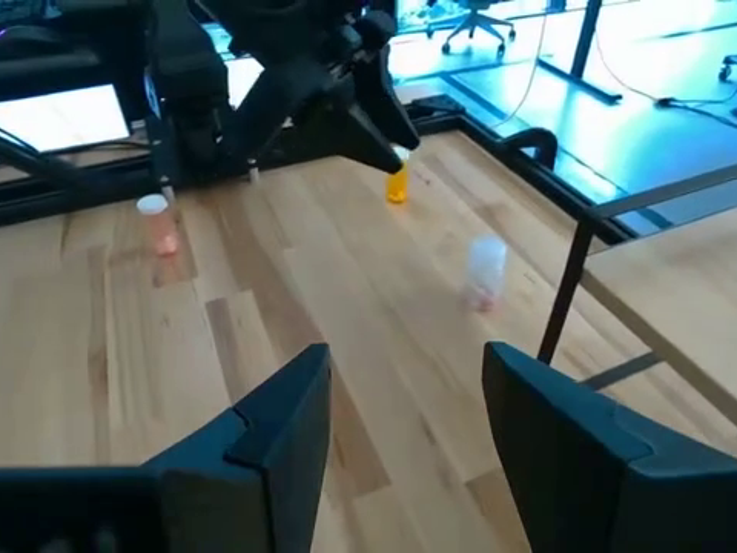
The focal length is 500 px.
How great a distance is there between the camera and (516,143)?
645 millimetres

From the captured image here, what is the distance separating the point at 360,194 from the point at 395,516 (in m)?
0.38

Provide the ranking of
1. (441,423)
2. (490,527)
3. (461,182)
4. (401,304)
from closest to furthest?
(490,527), (441,423), (401,304), (461,182)

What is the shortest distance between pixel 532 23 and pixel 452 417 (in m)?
4.03

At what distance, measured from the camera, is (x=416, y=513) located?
31.5 centimetres

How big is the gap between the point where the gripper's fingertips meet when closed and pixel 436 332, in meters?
0.33

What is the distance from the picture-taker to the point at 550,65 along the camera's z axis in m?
3.27

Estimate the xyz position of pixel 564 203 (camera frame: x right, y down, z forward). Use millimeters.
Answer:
(224, -84, 569)

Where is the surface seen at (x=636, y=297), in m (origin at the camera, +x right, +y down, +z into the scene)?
(0.138, 0.011, 0.255)

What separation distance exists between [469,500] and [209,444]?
29.9cm

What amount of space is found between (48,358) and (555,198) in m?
0.54

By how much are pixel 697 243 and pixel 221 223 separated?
44.7cm

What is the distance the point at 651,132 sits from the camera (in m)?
2.55

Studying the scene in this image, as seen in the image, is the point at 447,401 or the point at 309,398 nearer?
the point at 309,398

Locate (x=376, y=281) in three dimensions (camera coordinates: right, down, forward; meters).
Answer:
(0.008, 0.005, 0.481)

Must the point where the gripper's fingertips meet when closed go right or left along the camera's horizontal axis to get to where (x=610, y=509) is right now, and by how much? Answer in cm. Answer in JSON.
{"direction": "right", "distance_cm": 1.9}

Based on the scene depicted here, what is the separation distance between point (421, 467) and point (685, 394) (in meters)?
0.22

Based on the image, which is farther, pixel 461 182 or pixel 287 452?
pixel 461 182

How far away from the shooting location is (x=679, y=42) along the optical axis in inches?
138.19

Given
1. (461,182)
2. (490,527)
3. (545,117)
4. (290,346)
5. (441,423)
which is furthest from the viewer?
(545,117)

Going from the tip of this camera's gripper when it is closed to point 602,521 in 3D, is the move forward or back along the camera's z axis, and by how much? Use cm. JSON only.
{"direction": "back", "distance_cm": 4.6}

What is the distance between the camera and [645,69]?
10.323ft

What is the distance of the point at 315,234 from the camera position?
54.0cm

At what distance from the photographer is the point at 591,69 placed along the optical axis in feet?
10.42

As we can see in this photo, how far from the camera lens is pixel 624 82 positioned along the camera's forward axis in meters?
3.01

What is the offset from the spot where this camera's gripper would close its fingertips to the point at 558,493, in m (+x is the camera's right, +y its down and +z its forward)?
(0.018, 0.014, -0.035)

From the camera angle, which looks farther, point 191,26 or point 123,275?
point 191,26
